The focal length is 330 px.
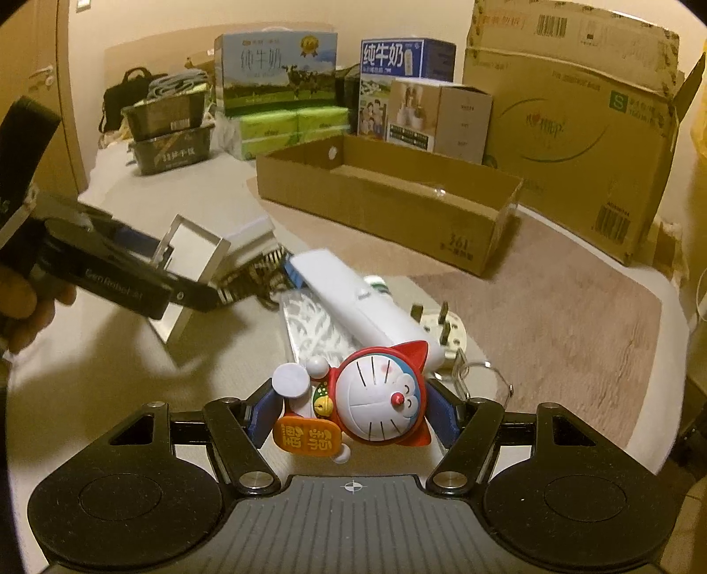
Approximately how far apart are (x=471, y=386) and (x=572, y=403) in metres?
0.089

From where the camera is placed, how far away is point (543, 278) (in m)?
0.342

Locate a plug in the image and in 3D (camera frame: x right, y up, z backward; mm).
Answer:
(442, 329), at (68, -18, -246)

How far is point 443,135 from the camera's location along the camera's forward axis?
1.566 ft

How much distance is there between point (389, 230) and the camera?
0.369 meters

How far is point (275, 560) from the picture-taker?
3.7cm

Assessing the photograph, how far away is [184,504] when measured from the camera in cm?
4.5

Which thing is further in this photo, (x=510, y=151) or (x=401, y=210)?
(x=510, y=151)

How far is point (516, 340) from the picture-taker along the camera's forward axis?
265mm

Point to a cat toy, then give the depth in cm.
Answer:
[375,397], 11.4 cm

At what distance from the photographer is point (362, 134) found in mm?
760

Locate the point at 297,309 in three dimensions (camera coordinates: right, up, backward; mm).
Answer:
(-42, -3, -246)

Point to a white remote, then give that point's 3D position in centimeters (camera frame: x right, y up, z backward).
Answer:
[366, 304], at (0.9, 0.0, -21.9)

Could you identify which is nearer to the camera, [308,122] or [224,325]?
[224,325]

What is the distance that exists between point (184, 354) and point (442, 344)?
0.198 m

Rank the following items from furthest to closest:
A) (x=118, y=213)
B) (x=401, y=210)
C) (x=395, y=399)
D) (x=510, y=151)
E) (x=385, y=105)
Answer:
(x=385, y=105) > (x=510, y=151) > (x=118, y=213) > (x=401, y=210) > (x=395, y=399)

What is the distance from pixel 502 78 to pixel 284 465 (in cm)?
63.6

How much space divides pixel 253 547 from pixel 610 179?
0.561 m

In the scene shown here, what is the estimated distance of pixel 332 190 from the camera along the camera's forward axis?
0.382 meters

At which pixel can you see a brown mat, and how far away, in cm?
(552, 309), 29.9 cm

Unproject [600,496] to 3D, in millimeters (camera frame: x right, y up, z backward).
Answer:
(47, -36, -42)
